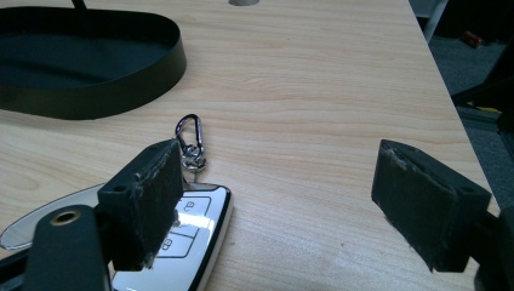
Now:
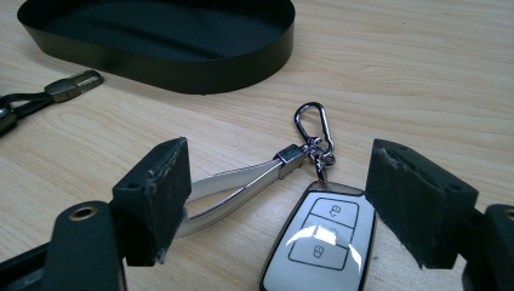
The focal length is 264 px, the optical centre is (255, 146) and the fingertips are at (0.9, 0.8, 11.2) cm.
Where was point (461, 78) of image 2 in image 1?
[327, 80]
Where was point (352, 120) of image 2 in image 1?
[229, 126]
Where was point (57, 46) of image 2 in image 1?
out of view
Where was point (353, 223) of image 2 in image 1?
[203, 215]
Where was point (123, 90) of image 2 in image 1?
[6, 123]
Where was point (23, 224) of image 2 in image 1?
out of view
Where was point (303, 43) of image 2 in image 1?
[197, 62]
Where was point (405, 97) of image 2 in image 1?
[279, 101]
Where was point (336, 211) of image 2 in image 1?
[190, 206]
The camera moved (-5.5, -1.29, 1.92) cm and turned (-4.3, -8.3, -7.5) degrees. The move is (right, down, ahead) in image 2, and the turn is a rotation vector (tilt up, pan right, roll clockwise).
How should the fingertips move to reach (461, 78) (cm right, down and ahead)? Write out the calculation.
Same point in image 1: (327, 80)
Lens distortion: small
Corrected for the turn = (327, 80) rotated by (4.3, 8.3, 7.5) degrees = (382, 68)
Disparity in x = 382 − 461 = -79 px
Pixels from centre = 382 − 255 = 127 px
Depth = (focal length × move right − pixels from centre × move ahead) ÷ disparity = (264 × (-5.5) − 127 × 1.92) ÷ (-79) = (-1452 − 243.84) ÷ (-79) = -1695.84 ÷ (-79) = 21.5 cm
Right of the camera = (x − centre x) × depth ÷ focal length = (461 − 255) × 21.5 ÷ 264 = 16.8 cm
Down from the camera = (y − centre y) × depth ÷ focal length = (78 − 146) × 21.5 ÷ 264 = -5.5 cm
Offset = (right, down, depth) − fingertips = (16.8, -5.5, 21.5) − (0.9, 0.8, 11.2) = (15.9, -6.3, 10.3) cm
Between the fingers? no
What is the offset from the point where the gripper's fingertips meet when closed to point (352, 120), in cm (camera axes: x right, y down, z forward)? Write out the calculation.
Same point in image 1: (229, 126)
Lens distortion: small
Corrected for the turn = (229, 126) rotated by (4.3, 8.3, 7.5) degrees = (271, 105)
Disparity in x = 271 − 352 = -81 px
Pixels from centre = 271 − 255 = 16 px
Depth = (focal length × move right − pixels from centre × move ahead) ÷ disparity = (264 × (-5.5) − 16 × 1.92) ÷ (-81) = (-1452 − 30.72) ÷ (-81) = -1482.72 ÷ (-81) = 18.3 cm
Right of the camera = (x − centre x) × depth ÷ focal length = (352 − 255) × 18.3 ÷ 264 = 6.7 cm
Down from the camera = (y − centre y) × depth ÷ focal length = (120 − 146) × 18.3 ÷ 264 = -1.8 cm
Offset = (right, down, depth) − fingertips = (6.7, -1.8, 18.3) − (0.9, 0.8, 11.2) = (5.8, -2.6, 7.1) cm
Between the fingers? no
